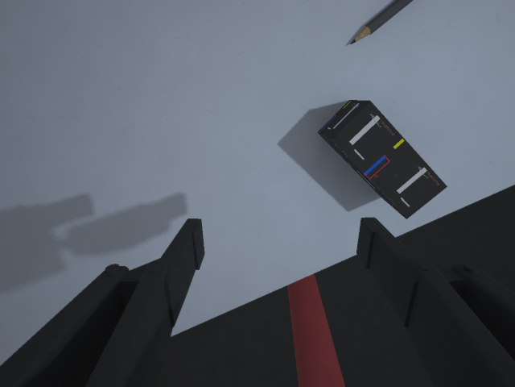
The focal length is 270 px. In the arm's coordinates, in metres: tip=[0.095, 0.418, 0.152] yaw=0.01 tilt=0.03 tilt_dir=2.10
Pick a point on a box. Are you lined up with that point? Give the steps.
Box: pixel (381, 156)
Spot straight below the gripper: (272, 161)
Offset right in the picture ≈ 0.095 m
Offset up in the picture ≈ 0.017 m
Picture right, in the arm's axes = (cos(yaw), sin(yaw)) = (cos(0.01), sin(0.01)) = (1.000, 0.010)
Picture up, in the arm's axes = (-sin(yaw), cos(yaw)) = (-0.010, 1.000)
Move = offset right · picture right + offset up · picture up = 0.095 · (1.000, 0.010) + 0.017 · (-0.010, 1.000) = (0.095, 0.018) m
Goal = tip + move = (0.095, 0.418) + (0.095, 0.018) = (0.190, 0.436) m
Length of the move = √(0.095² + 0.018²) = 0.097 m
Lined up (within 0.02 m)? 0.097 ≥ 0.02, so no
